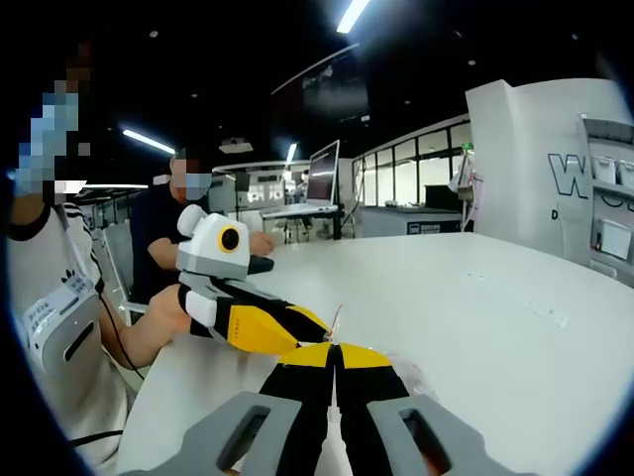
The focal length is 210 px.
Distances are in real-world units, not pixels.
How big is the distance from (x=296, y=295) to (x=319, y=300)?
0.046 meters

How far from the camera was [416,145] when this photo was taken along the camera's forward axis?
4.127 meters

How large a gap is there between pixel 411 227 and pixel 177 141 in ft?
16.149

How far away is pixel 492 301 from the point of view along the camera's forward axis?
29.2 cm

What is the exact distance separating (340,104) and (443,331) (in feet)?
2.386

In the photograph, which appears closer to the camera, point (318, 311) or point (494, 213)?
point (318, 311)

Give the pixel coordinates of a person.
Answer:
(163, 243)

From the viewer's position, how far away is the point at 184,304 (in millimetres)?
143

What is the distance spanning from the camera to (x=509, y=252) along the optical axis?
596 millimetres

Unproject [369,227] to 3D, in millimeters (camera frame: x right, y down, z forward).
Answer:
(613, -304, 3114)

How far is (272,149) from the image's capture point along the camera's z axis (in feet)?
15.964

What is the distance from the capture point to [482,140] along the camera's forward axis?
2.360 metres

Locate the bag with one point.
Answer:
(338, 319)

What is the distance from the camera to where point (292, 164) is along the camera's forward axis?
198.81 inches

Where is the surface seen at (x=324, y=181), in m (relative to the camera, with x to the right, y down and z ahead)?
(-0.018, -0.253, 0.781)

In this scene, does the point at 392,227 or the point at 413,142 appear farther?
the point at 413,142

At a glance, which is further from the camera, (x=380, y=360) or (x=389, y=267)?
(x=389, y=267)

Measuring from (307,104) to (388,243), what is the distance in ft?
2.151

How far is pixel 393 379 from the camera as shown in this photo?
0.070 m
